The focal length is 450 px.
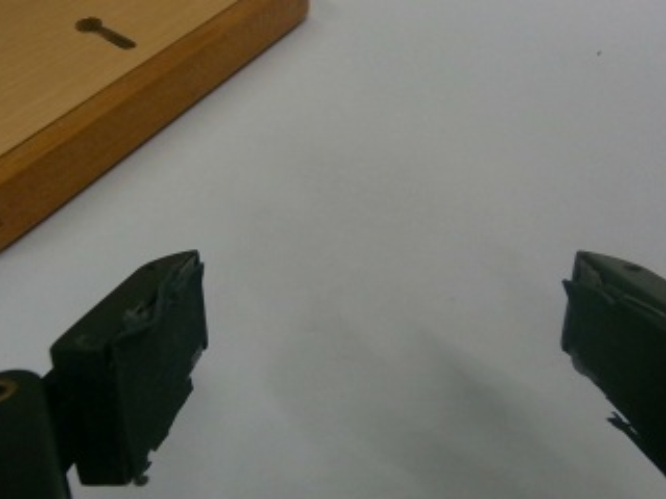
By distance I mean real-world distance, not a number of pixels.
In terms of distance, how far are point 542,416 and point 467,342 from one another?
0.03m

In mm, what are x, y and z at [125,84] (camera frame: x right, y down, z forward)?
(-70, -56, 155)

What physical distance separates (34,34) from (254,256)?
0.12 meters

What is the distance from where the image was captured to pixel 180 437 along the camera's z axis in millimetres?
117

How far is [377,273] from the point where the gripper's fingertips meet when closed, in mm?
31

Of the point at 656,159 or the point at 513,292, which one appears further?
the point at 656,159

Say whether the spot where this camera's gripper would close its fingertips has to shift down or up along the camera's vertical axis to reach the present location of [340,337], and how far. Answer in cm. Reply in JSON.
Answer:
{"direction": "down", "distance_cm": 1.9}

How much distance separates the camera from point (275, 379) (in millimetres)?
125

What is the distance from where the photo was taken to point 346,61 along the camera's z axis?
197mm

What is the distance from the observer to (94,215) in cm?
15.2

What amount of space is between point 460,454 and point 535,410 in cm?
2.5

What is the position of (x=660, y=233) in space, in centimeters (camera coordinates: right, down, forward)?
(11.3, -0.5, 15.2)

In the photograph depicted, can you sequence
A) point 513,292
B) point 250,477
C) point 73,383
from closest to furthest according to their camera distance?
point 73,383 < point 250,477 < point 513,292

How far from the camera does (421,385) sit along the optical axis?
125mm

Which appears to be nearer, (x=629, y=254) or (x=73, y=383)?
(x=73, y=383)

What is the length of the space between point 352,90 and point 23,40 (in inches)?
4.82

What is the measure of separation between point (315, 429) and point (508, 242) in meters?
0.09

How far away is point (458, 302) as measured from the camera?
138 millimetres

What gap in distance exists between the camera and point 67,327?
13.2 centimetres

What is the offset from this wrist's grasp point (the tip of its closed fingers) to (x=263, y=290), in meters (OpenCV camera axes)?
(-0.033, 0.006, 0.027)

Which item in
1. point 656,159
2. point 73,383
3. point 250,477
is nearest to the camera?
point 73,383

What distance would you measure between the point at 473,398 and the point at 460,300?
0.03 meters

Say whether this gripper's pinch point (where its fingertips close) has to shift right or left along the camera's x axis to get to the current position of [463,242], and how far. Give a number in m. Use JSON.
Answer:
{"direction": "right", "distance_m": 0.032}

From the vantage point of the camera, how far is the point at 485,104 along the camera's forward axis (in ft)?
0.61

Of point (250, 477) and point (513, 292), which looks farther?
point (513, 292)

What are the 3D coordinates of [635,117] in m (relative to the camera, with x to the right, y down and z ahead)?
(0.125, -0.055, 0.182)

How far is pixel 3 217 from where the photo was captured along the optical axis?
13.8 cm
